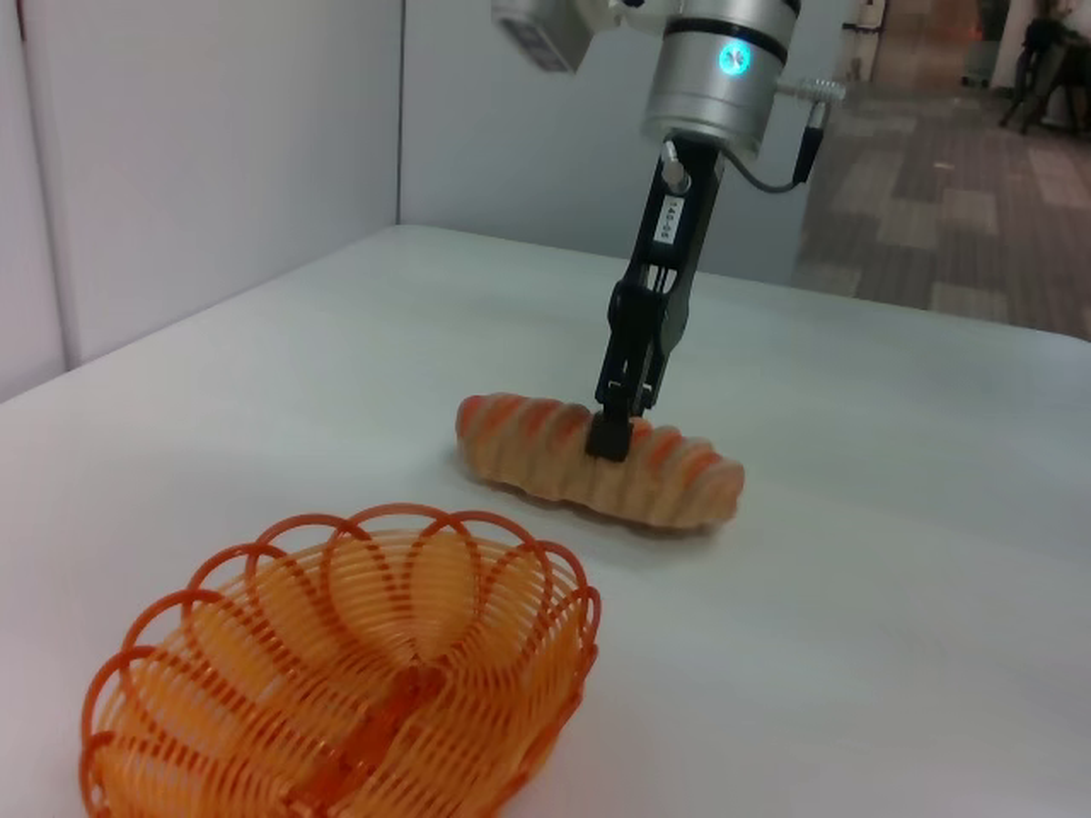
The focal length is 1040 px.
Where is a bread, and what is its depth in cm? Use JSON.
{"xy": [524, 443], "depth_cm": 48.2}
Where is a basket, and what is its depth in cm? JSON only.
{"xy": [384, 672], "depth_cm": 35.1}
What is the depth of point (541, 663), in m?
0.351
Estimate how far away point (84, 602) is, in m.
0.394
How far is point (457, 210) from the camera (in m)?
0.916
